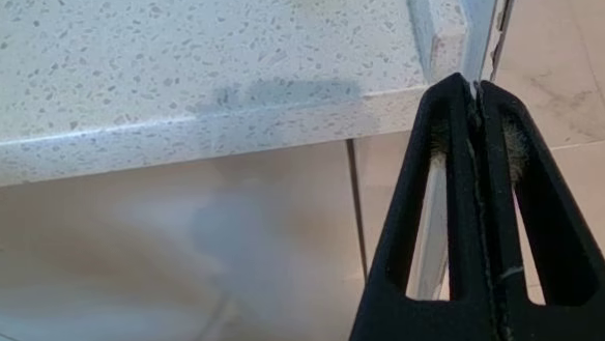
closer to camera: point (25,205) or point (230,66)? point (230,66)
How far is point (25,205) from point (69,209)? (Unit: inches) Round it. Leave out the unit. 1
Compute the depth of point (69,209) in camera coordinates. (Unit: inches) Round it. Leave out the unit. 17
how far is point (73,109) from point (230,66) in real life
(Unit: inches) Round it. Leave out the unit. 3
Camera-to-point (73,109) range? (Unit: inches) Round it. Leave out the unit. 13
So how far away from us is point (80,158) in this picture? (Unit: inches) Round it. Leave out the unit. 13
